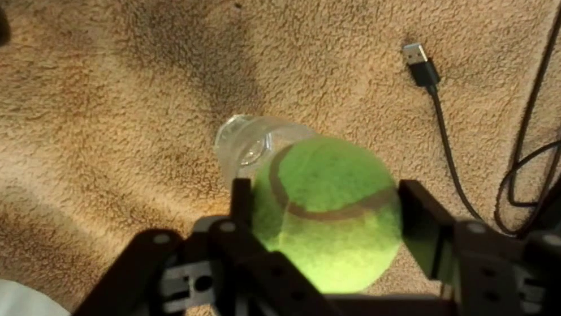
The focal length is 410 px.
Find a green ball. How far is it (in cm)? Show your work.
Location: (327, 209)
Endpoints: (270, 160), (392, 259)
Size in pixels = sqrt((392 - 270)^2 + (259 - 160)^2) = 157 px
Actual size ≈ 5.6 cm
Depth = focal length * actual size / size in pixels = 410 * 5.6 / 157 = 14.6 cm
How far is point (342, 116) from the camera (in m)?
0.26
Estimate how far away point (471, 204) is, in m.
0.32
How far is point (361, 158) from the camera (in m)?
0.15
